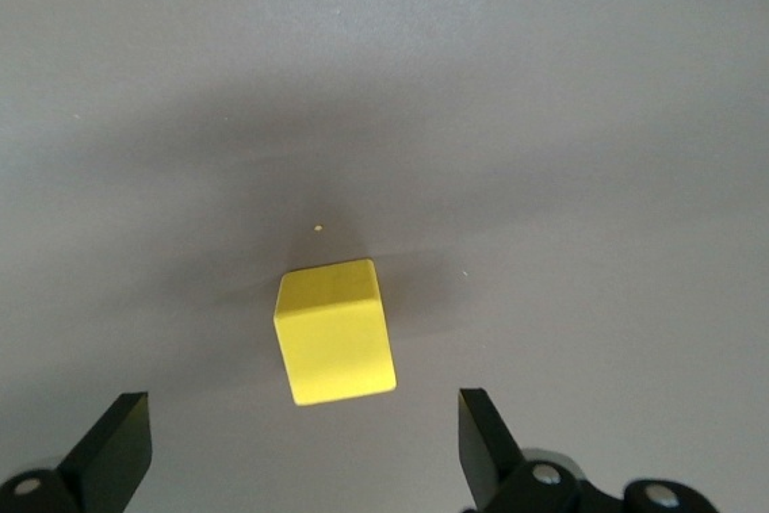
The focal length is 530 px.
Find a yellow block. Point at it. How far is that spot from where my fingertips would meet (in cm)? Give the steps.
Where the fingertips would meet: pixel (304, 399), depth: about 16.4 cm
Yellow block: pixel (333, 351), depth: about 23.6 cm
Forward = object depth - fingertip depth = 23.6 - 16.4 = 7.2 cm
Right of the fingertips: about 0.8 cm
Down from the fingertips: about 0.4 cm
Total distance = sqrt(forward^2 + right^2 + down^2) = sqrt(7.2^2 + 0.8^2 + 0.4^2) = 7.3 cm
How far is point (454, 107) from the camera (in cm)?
25.4
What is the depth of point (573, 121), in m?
0.256
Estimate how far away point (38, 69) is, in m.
0.247
